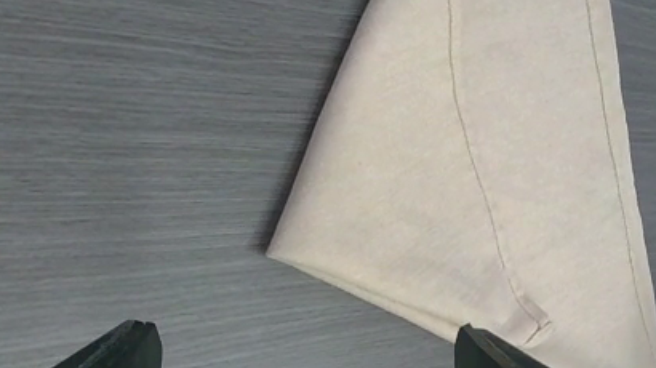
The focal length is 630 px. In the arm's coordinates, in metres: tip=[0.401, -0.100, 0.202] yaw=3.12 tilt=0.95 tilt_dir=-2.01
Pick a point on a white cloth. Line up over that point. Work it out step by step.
White cloth: at (463, 196)
Spot straight below the gripper: (122, 280)
Error right in the picture ≈ 0.217 m
Error up in the picture ≈ 0.048 m
Picture right, in the arm's axes = (cos(yaw), sin(yaw)) = (cos(3.12), sin(3.12)) = (-1.000, 0.022)
Picture up, in the arm's axes = (-sin(yaw), cos(yaw)) = (-0.022, -1.000)
Move = error right × picture right + error up × picture up = 0.217 × (-1.000, 0.022) + 0.048 × (-0.022, -1.000) = (-0.218, -0.043) m
Target = tip + move = (0.401, -0.100) + (-0.218, -0.043) = (0.183, -0.143) m
Length of the move = √((-0.218)² + (-0.043)²) = 0.222 m
Lined up before moving (within 0.02 m)? 0.222 ≥ 0.02, so no
